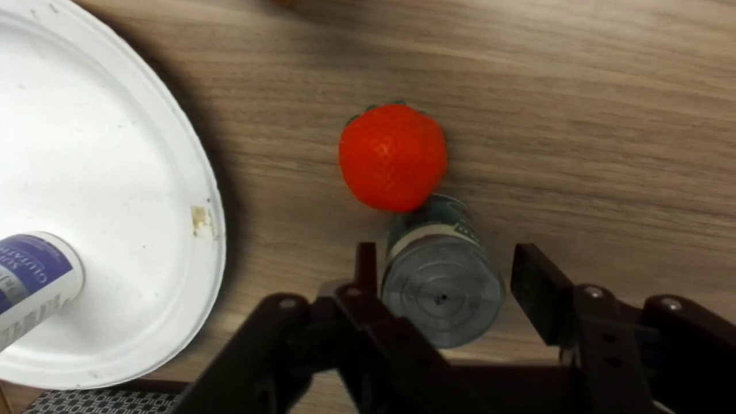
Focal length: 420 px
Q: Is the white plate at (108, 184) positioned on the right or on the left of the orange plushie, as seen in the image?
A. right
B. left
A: B
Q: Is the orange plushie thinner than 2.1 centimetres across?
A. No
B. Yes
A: A
